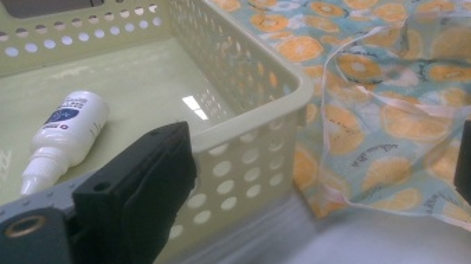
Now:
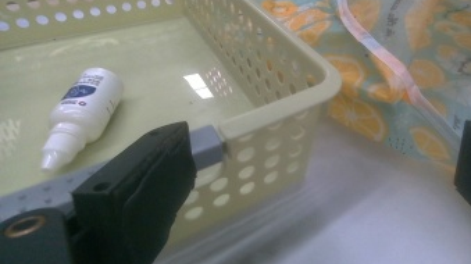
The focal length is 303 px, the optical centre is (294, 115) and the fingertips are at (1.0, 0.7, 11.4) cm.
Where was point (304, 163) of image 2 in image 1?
[288, 175]
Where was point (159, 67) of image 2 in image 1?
[146, 87]
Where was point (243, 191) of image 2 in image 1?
[225, 206]
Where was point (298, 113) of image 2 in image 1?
[272, 122]
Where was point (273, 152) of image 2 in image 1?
[251, 164]
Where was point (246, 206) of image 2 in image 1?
[229, 222]
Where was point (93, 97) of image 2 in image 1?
[75, 120]
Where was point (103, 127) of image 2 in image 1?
[87, 149]
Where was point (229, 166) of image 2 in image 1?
[205, 181]
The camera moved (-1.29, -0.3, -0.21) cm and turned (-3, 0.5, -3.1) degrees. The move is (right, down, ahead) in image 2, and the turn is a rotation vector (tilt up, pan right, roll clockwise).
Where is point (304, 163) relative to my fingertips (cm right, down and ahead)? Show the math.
Same point in image 1: (288, 175)
Lens distortion: small
Corrected for the turn = (288, 175) rotated by (3, -0.5, 3.1) degrees = (283, 158)
Disparity in x = 283 - 304 = -21 px
Pixels from centre = 283 - 294 = -11 px
Depth = (focal length · move right - pixels from centre · move ahead) / disparity = (303 · (-1.29) - (-11) · (-0.21)) / (-21) = (-390.87 - 2.31) / (-21) = -393.18 / (-21) = 18.7 cm
Right of the camera = (x - centre x) · depth / focal length = (304 - 294) · 18.7 / 303 = 0.6 cm
Down from the camera = (y - centre y) · depth / focal length = (163 - 115) · 18.7 / 303 = 3.0 cm
From the fingertips = (right, down, depth) - fingertips = (0.6, 3.0, 18.7) - (1.0, 0.7, 11.4) = (-0.4, 2.3, 7.3) cm
Between the fingers? no
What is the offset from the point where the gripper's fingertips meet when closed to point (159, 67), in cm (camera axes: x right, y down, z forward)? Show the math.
Same point in image 1: (146, 87)
Lens distortion: small
Corrected for the turn = (146, 87) rotated by (3, -0.5, 3.1) degrees = (144, 63)
Disparity in x = 144 - 159 = -15 px
Pixels from centre = 144 - 294 = -150 px
Depth = (focal length · move right - pixels from centre · move ahead) / disparity = (303 · (-1.29) - (-150) · (-0.21)) / (-15) = (-390.87 - 31.5) / (-15) = -422.37 / (-15) = 28.2 cm
Right of the camera ≈ -12.7 cm
Down from the camera ≈ -4.5 cm
From the fingertips = (right, down, depth) - fingertips = (-12.7, -4.5, 28.2) - (1.0, 0.7, 11.4) = (-13.7, -5.2, 16.8) cm
Between the fingers? no
